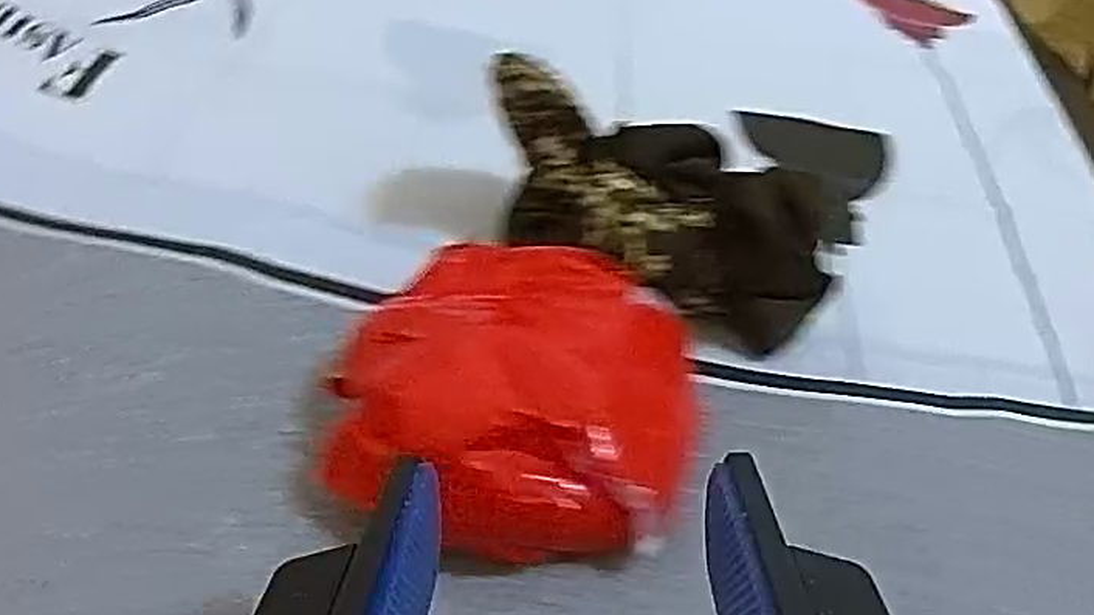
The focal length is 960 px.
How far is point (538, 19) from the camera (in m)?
0.350
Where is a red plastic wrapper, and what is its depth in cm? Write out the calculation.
Position in the image: (527, 374)
Opposite edges: (328, 384), (695, 421)
Apparent size = sqrt((695 - 328)^2 + (421 - 384)^2) = 369 px
Physical size ≈ 7.4 cm
Depth = focal length * physical size / apparent size = 960 * 7.4 / 369 = 19.3 cm
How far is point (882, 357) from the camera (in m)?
0.245
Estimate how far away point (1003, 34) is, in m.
0.428
